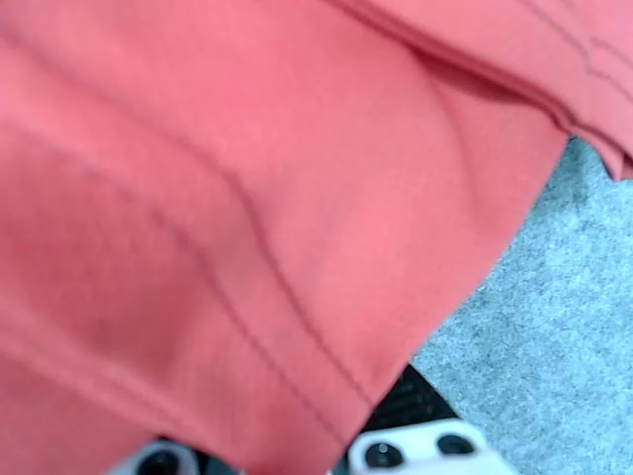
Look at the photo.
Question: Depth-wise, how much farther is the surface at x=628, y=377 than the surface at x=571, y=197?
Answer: 22 millimeters.

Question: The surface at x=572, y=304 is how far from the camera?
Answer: 153 millimeters.

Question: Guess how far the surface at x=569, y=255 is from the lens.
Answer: 148 millimeters.

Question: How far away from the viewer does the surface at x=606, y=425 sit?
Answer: 169 millimeters.

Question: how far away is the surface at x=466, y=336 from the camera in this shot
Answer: 150 millimeters.

